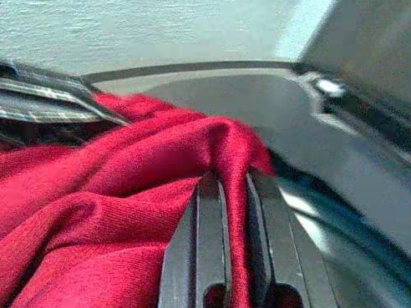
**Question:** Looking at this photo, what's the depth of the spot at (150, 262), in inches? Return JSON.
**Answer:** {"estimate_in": 3.2}

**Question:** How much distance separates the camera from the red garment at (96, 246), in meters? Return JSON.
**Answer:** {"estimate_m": 0.091}

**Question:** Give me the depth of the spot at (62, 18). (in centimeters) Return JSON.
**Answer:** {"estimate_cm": 36.6}

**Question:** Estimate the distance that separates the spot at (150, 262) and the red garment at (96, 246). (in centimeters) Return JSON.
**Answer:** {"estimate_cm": 1.9}

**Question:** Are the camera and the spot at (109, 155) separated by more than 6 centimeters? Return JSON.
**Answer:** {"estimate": true}

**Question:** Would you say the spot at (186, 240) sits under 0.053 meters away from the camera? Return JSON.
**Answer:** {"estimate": false}

